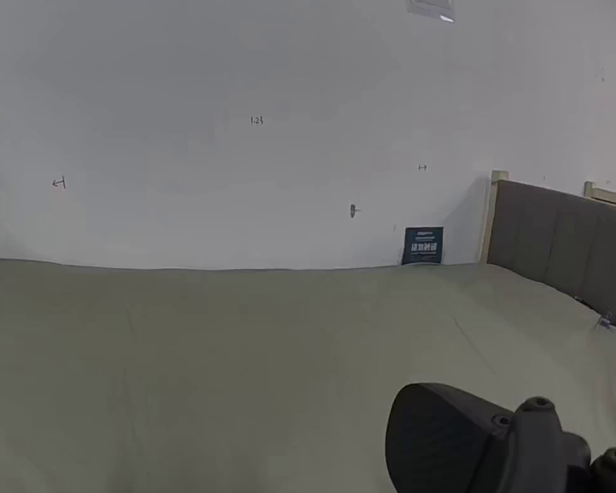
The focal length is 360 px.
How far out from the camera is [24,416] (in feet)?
1.196

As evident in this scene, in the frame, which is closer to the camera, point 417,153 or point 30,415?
point 30,415

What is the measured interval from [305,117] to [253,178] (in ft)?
0.852

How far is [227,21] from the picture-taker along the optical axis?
94.4cm

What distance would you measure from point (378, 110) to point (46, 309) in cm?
115.4

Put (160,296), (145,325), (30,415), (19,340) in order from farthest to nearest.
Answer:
1. (160,296)
2. (145,325)
3. (19,340)
4. (30,415)

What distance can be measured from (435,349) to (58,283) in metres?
0.950

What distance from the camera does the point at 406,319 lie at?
2.804 feet

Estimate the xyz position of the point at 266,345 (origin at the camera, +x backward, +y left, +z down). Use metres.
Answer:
(-0.696, 0.075, 0.194)

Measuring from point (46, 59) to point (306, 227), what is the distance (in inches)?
40.13

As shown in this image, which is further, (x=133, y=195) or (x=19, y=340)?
(x=133, y=195)

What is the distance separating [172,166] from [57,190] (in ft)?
1.285

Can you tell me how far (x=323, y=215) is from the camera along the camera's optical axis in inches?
47.37

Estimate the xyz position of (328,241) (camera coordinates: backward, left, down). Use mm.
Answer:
(-1232, -69, -17)

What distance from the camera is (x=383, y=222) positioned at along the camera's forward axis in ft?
4.193

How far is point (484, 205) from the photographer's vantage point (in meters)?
1.373

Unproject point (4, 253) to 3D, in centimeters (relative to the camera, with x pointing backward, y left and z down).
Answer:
(-92.0, 102.0, 4.9)

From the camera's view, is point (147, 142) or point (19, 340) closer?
point (19, 340)

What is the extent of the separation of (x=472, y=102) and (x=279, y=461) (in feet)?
4.421

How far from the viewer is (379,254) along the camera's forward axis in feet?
4.286

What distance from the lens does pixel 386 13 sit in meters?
1.085

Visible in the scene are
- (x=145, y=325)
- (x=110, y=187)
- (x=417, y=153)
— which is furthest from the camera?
(x=417, y=153)

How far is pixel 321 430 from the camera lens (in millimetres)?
486
